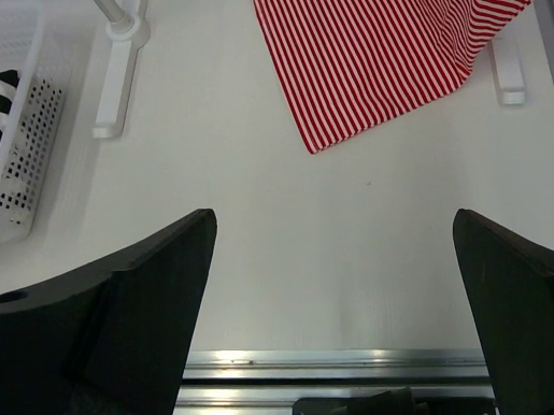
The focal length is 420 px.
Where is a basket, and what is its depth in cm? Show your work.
Position in the image: (38, 105)
Edge pixels: (29, 2), (29, 231)
Apparent size = 231 - 2 = 229 px
Actual size ~ 30.6 cm
Depth = focal length * actual size / apparent size = 420 * 30.6 / 229 = 56.1 cm
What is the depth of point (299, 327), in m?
0.464
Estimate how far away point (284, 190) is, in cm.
52.5
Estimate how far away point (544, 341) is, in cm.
8.5
